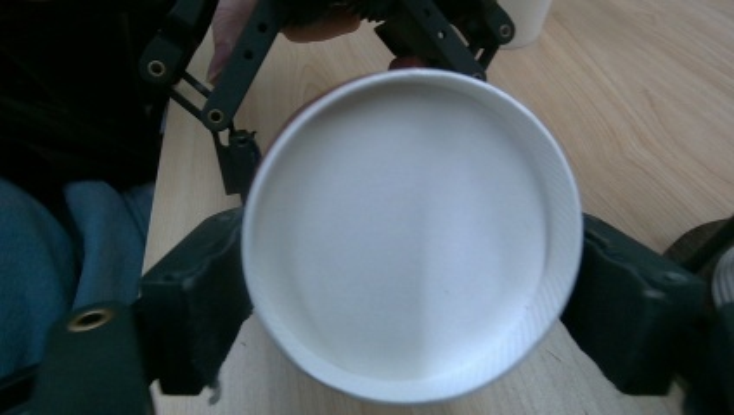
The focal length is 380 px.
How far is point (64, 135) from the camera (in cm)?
26.2
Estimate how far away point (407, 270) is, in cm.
7.8
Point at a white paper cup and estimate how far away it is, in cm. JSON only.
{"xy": [411, 229], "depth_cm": 7.7}
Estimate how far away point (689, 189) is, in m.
0.21
